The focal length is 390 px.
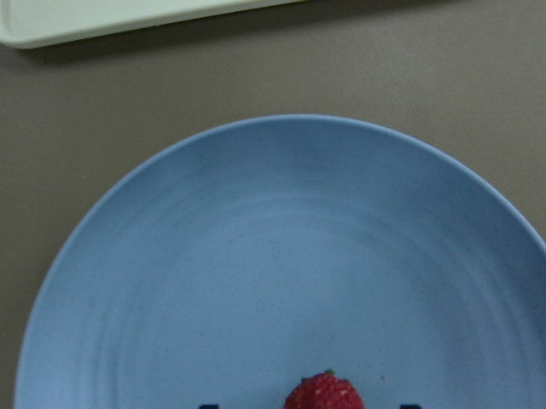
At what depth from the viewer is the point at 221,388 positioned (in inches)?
6.80

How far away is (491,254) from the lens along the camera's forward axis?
0.160 metres

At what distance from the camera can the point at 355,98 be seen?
0.198 meters

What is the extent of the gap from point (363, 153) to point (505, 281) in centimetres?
7.7

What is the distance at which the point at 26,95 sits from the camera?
0.216 m

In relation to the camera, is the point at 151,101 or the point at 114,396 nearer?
the point at 114,396

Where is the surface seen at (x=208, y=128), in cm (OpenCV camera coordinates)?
(-3.4, -3.8, 20.2)

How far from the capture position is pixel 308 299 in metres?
0.177

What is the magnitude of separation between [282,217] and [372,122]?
65 millimetres

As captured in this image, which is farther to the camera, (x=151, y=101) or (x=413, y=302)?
(x=151, y=101)

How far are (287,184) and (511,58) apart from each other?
0.423 ft

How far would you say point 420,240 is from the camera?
0.173m

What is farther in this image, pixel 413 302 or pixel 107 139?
pixel 107 139

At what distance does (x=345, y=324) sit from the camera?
0.174 metres

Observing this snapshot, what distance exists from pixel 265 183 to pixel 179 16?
0.106 metres

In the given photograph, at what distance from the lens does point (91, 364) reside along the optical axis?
0.167 metres

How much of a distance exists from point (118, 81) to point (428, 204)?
0.557ft

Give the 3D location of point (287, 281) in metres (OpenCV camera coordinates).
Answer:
(0.006, 0.036, 0.180)

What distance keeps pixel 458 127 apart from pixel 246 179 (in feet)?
0.346

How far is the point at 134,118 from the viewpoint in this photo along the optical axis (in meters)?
0.207

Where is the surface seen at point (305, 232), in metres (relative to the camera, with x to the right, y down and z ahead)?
(0.015, 0.013, 0.183)
